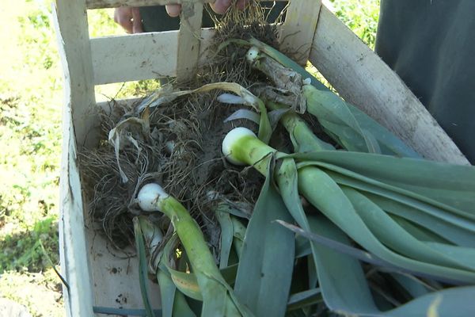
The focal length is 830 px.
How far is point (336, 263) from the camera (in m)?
1.033
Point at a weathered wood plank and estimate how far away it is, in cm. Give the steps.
Location: (378, 89)
Endpoints: (316, 30), (468, 163)
Apparent size = sqrt((468 - 316)^2 + (163 - 30)^2) = 202 px
Actual size: about 33.0 cm
Depth = focal length * actual size / apparent size = 830 * 33.0 / 202 = 135.6 cm
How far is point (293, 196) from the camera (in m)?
1.101
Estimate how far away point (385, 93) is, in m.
1.343
